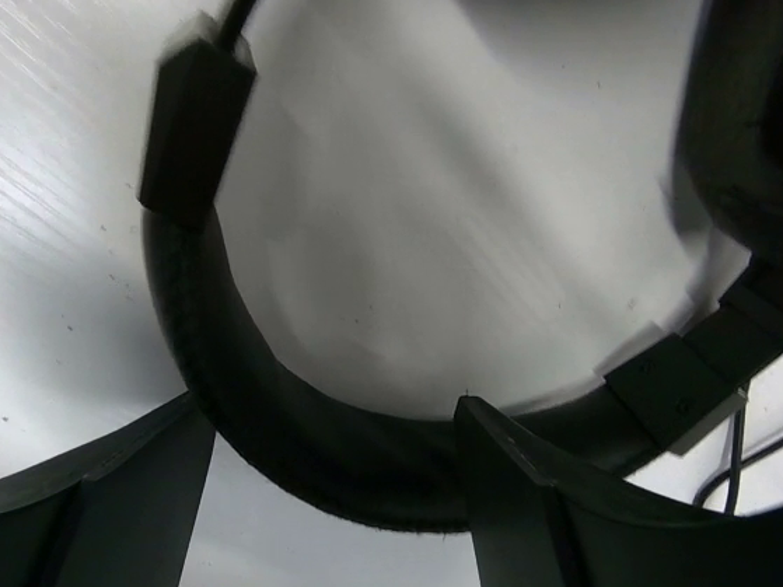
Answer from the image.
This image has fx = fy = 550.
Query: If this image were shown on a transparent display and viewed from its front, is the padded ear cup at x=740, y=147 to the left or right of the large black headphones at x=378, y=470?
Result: right
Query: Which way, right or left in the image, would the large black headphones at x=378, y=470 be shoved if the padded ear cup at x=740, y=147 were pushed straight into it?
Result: left
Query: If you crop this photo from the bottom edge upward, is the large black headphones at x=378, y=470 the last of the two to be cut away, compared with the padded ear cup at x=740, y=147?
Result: no
